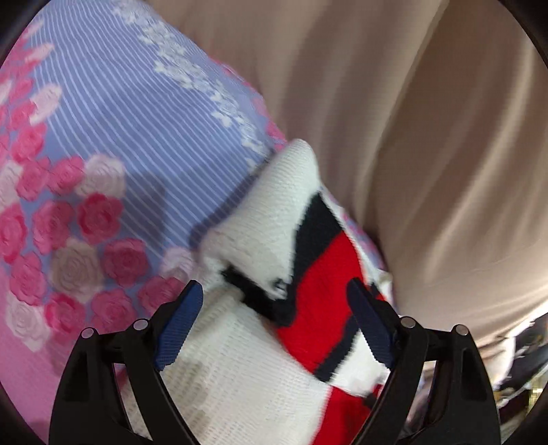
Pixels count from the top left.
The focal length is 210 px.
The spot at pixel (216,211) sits 185 millimeters from the camera.
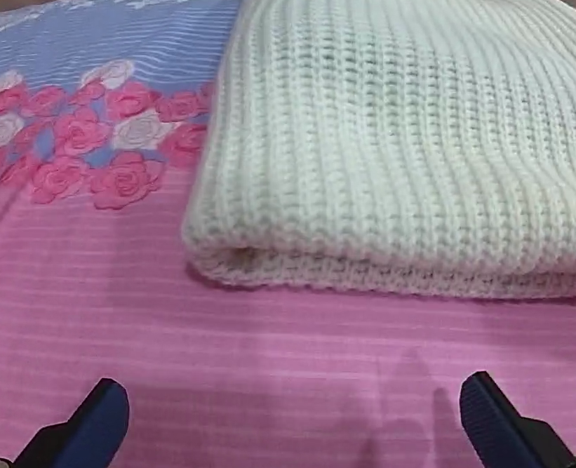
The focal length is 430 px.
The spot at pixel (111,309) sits 148 millimeters from the camera.
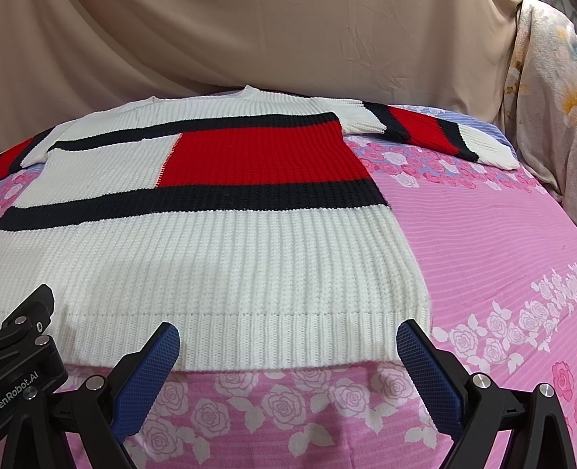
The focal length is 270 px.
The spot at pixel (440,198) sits 307 millimeters from the camera.
